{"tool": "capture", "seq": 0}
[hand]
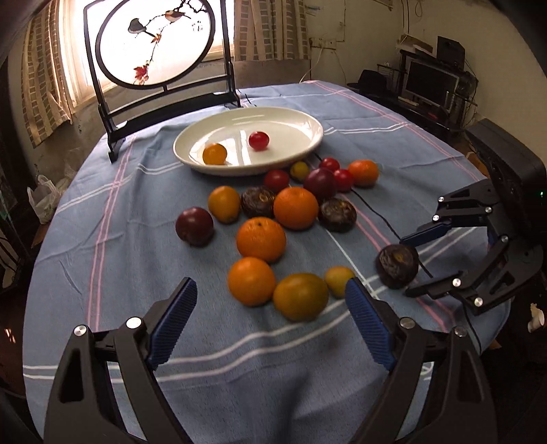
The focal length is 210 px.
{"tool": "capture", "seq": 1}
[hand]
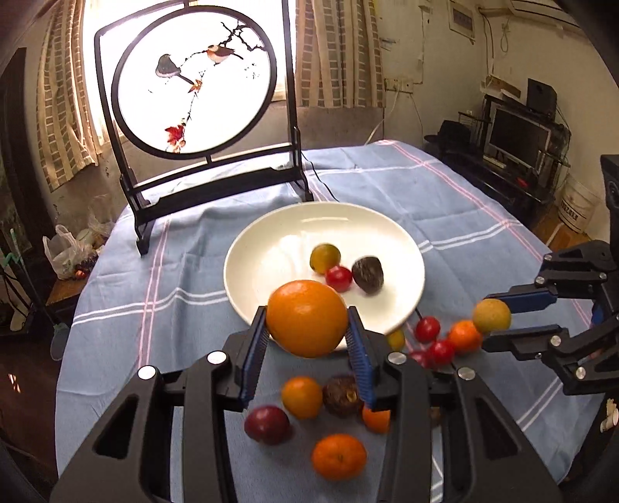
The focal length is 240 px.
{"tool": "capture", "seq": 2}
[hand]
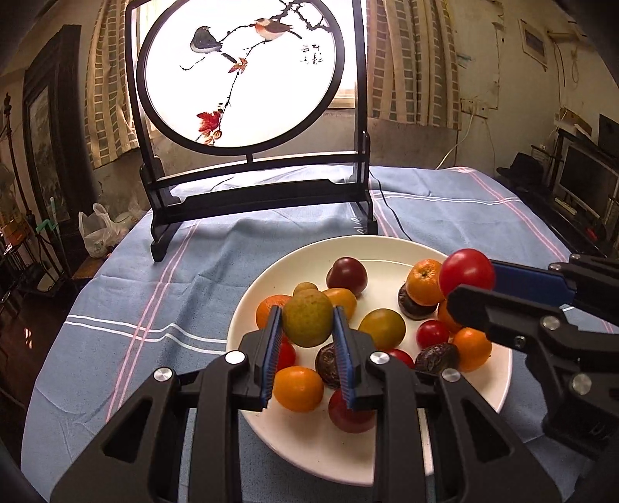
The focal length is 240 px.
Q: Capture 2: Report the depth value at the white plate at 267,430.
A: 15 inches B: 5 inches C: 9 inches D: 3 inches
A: B
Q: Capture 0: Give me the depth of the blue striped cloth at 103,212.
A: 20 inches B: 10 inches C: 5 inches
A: B
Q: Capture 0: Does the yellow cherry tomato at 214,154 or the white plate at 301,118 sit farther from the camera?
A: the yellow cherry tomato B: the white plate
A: B
